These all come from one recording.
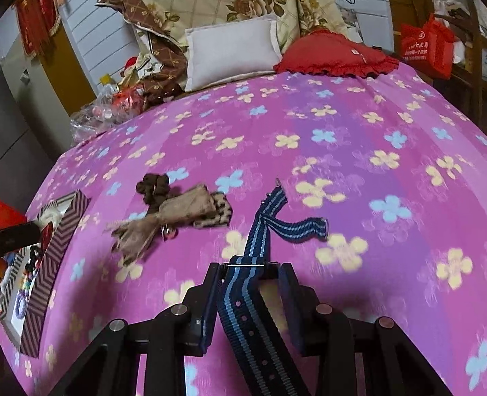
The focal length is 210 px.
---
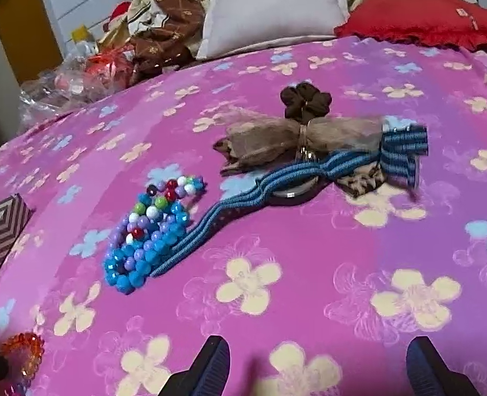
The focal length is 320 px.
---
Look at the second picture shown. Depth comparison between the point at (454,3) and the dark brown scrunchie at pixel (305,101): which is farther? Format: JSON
{"estimate": "point at (454,3)"}
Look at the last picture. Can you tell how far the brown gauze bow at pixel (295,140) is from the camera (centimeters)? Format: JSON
{"estimate_cm": 24.2}
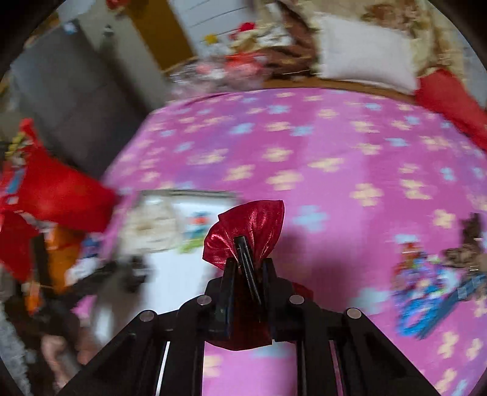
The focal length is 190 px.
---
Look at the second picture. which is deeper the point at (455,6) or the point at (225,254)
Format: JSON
{"estimate": "point at (455,6)"}
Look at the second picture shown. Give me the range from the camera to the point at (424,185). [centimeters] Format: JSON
{"estimate_cm": 19.7}
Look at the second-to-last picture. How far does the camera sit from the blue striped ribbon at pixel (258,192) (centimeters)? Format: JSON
{"estimate_cm": 22.5}
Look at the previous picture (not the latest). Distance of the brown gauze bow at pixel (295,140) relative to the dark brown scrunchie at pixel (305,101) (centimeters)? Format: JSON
{"estimate_cm": 5.4}
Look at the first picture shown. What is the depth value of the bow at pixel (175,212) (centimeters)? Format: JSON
{"estimate_cm": 21.4}
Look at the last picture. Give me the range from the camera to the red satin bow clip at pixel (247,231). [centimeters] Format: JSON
{"estimate_cm": 13.1}
